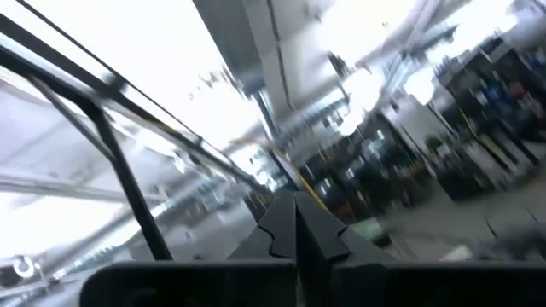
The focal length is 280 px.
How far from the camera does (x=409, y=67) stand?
4.453 metres

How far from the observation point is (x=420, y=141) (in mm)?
4808

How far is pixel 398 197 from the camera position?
16.339ft

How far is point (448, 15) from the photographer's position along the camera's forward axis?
12.098 feet

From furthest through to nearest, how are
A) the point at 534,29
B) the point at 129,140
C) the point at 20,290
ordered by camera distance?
the point at 534,29, the point at 20,290, the point at 129,140

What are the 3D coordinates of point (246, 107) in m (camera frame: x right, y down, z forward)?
(-0.239, -0.499, 2.779)

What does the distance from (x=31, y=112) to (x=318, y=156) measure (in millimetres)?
4217

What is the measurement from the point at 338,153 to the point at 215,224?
2.592 metres

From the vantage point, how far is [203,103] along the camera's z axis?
2.214 meters

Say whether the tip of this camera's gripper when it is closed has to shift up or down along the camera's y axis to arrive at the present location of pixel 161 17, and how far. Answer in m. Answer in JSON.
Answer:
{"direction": "up", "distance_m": 0.696}

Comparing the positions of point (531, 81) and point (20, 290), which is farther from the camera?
point (531, 81)

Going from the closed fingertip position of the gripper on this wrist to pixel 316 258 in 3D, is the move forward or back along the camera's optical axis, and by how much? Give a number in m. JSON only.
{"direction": "back", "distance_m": 0.037}

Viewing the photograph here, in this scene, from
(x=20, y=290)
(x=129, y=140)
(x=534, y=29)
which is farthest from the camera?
(x=534, y=29)

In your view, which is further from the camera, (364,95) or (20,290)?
(364,95)

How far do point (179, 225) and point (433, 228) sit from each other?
4025mm

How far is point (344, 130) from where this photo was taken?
5.186 meters

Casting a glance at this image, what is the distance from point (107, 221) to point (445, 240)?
4.786m

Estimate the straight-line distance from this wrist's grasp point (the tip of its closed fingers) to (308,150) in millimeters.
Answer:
5152

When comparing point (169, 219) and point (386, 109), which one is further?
point (386, 109)

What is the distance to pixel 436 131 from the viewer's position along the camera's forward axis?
15.458ft

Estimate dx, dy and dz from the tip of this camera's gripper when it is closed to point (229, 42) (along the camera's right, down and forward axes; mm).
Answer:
(-326, -885, 1971)

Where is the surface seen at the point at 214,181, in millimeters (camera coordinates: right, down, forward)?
(-985, 431, 4842)

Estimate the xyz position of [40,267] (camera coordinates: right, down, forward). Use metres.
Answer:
(-3.002, 1.443, 3.558)

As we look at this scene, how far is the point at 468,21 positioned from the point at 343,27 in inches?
100.86

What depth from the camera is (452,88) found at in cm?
453.6

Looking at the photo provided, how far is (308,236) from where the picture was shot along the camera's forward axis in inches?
3.08

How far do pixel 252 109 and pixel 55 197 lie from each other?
2312 millimetres
